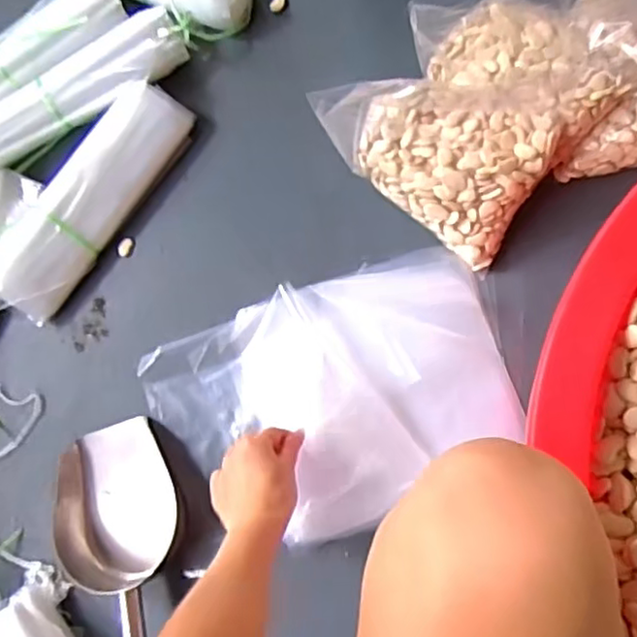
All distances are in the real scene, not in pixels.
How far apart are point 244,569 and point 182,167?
1.528 feet

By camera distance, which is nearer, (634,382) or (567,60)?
(634,382)

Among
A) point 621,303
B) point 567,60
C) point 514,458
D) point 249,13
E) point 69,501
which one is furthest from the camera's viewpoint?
point 249,13

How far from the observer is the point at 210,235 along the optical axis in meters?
0.740

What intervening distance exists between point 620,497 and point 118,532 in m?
0.499

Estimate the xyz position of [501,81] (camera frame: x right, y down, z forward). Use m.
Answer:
(0.179, -0.230, 0.628)

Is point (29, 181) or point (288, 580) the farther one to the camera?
point (29, 181)

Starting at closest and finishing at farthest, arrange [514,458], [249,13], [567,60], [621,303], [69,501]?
1. [514,458]
2. [621,303]
3. [567,60]
4. [69,501]
5. [249,13]

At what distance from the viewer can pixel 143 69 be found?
29.32 inches

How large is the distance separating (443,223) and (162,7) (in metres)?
0.407

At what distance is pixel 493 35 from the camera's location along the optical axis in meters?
0.645

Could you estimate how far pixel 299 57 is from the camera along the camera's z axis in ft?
2.487

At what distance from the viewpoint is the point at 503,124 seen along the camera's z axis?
61.6 cm

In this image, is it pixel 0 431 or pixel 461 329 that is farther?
pixel 0 431

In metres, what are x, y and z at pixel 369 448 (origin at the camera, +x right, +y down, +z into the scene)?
(0.052, 0.128, 0.640)

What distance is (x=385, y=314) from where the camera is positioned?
2.187 feet

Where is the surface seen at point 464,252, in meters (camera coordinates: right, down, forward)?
(0.148, -0.066, 0.650)

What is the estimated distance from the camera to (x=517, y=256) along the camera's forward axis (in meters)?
0.662

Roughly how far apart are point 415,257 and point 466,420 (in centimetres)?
18.1

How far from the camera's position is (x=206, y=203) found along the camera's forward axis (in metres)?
0.743

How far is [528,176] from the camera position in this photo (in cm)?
60.9

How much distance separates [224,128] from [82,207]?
0.175m

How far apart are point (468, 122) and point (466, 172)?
0.165 ft
